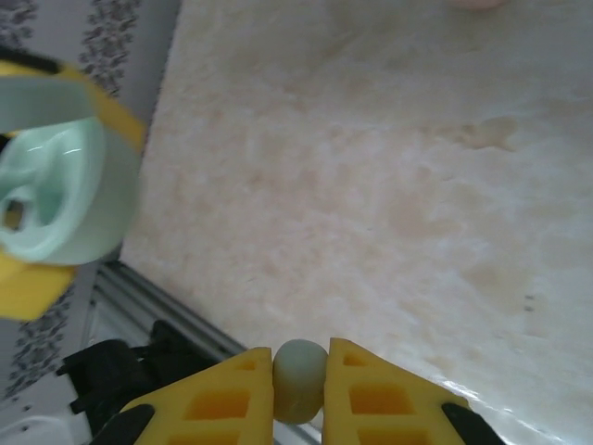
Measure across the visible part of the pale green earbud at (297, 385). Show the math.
Real size ~ 1.9 cm
Edges: (294, 424), (302, 339)
Size in the image = sqrt((302 - 294)**2 + (424 - 339)**2) = 85 px
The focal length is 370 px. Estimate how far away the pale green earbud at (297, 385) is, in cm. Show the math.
Depth = focal length * real size / size in the image = 370 * 1.9 / 85 = 8.3 cm
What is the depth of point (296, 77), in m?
0.423
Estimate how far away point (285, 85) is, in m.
0.433
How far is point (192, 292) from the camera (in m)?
0.498
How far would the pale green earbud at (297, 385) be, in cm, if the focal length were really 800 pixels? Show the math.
Depth = focal length * real size / size in the image = 800 * 1.9 / 85 = 17.9 cm
